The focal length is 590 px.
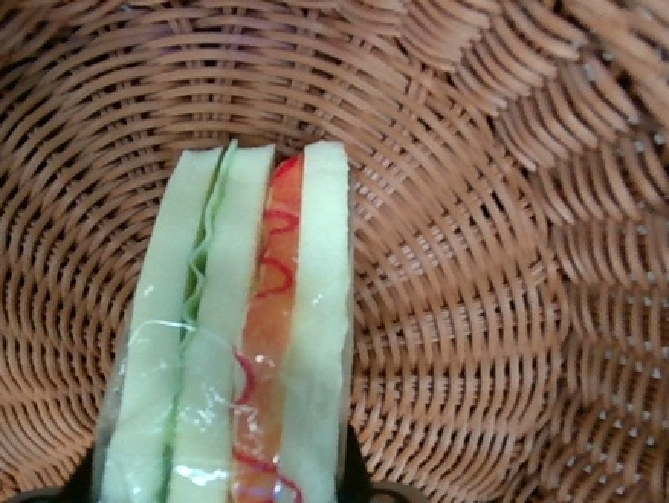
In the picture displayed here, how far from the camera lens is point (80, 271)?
192mm

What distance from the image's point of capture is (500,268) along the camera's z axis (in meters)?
0.180

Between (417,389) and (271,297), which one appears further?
(417,389)

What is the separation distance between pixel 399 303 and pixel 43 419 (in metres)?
0.138

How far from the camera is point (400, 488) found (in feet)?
0.419

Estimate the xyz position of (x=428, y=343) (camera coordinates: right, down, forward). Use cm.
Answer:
(2.9, 2.9, 18.7)

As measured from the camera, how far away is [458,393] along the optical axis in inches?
7.62

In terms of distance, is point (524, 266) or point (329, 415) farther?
point (524, 266)

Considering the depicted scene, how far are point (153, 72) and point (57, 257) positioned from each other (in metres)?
0.069

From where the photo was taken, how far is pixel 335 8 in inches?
6.22

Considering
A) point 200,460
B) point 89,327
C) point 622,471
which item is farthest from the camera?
point 89,327

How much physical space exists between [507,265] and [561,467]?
6.9 cm

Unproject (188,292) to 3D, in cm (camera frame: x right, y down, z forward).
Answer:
(-3.4, 1.0, 13.5)

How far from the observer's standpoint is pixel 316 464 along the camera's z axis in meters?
0.122

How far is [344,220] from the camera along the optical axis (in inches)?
5.59

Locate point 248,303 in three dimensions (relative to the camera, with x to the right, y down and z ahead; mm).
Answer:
(-20, 12, 133)

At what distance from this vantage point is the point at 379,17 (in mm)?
154

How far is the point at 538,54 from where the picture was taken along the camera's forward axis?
0.137 m

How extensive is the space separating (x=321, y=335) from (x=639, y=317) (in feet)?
0.289

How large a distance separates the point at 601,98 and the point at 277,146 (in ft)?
0.277

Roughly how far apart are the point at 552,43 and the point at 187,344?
4.05 inches

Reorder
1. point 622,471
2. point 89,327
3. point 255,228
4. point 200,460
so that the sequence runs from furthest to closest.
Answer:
point 89,327 → point 622,471 → point 255,228 → point 200,460

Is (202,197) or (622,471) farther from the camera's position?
(622,471)
